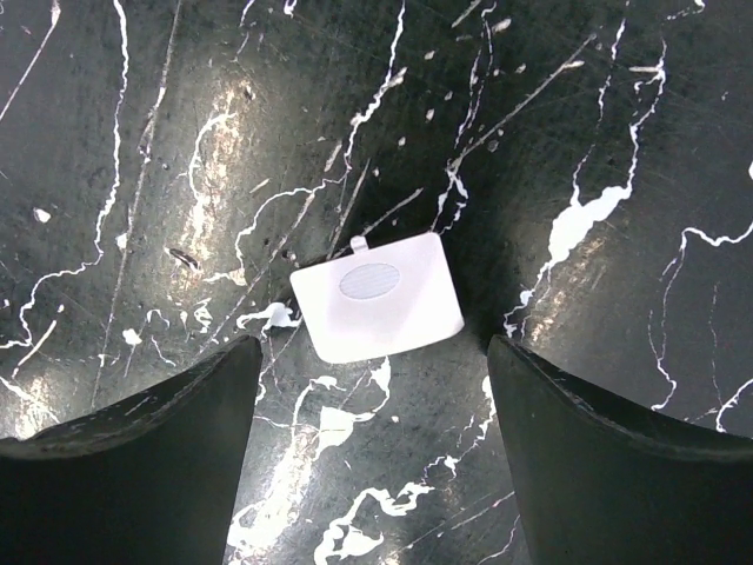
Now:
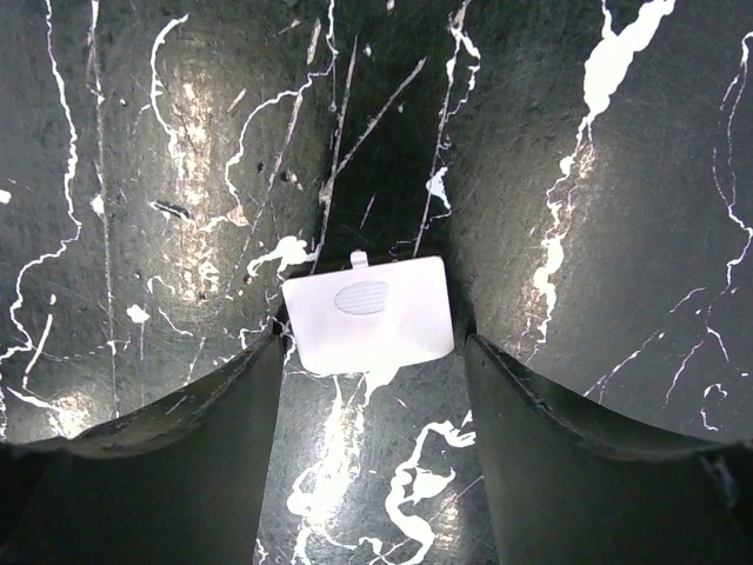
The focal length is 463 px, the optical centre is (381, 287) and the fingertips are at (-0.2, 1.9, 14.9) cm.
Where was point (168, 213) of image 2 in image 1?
[180, 261]
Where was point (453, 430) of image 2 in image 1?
[389, 498]
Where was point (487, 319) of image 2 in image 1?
[436, 408]
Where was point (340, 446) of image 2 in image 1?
[284, 491]
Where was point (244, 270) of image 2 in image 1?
[233, 321]
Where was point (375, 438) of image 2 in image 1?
[318, 491]
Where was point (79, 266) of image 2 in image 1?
[92, 286]
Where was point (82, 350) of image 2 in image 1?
[74, 356]
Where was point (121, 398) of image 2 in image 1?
[97, 405]
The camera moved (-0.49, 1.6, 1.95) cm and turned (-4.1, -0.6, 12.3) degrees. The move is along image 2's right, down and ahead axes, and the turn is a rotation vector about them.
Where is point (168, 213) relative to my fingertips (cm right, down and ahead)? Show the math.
Match in image 1: (180, 261)
Lens distortion: small
With the camera's turn undone = (180, 261) rotated by (4.1, 0.6, -12.3) degrees = (181, 271)
Shift in y = 271 − 213 = 58 px
Pixels from centre = 271 − 287 = -16 px
Depth = (focal length × move down − pixels from centre × move ahead) / shift = (463 × 1.6 − (-16) × 1.95) / 58 = (740.8 − (-31.2)) / 58 = 772 / 58 = 13.3 cm
Right of the camera = (x − centre x) × depth / focal length = (168 − 381) × 13.3 / 463 = -6.1 cm
Down from the camera = (y − centre y) × depth / focal length = (213 − 287) × 13.3 / 463 = -2.1 cm
From the fingertips = (right, down, depth) − fingertips = (-6.1, -2.1, 13.3) − (-0.2, 1.9, 14.9) = (-5.9, -4.0, -1.6) cm
Would closing now pinch that exact spot? no
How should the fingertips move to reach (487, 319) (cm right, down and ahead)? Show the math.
Match in image 1: (436, 408)
Lens distortion: small
With the camera's turn undone = (436, 408) rotated by (4.1, 0.6, -12.3) degrees = (461, 359)
Shift in y = 359 − 319 = 40 px
Pixels from centre = 359 − 287 = 72 px
Depth = (focal length × move down − pixels from centre × move ahead) / shift = (463 × 1.6 − 72 × 1.95) / 40 = (740.8 − 140.4) / 40 = 600.4 / 40 = 15.0 cm
Right of the camera = (x − centre x) × depth / focal length = (487 − 381) × 15.0 / 463 = 3.4 cm
Down from the camera = (y − centre y) × depth / focal length = (319 − 287) × 15.0 / 463 = 1.0 cm
From the fingertips = (right, down, depth) − fingertips = (3.4, 1.0, 15.0) − (-0.2, 1.9, 14.9) = (3.6, -0.9, 0.1) cm
Would closing now pinch that exact spot? maybe
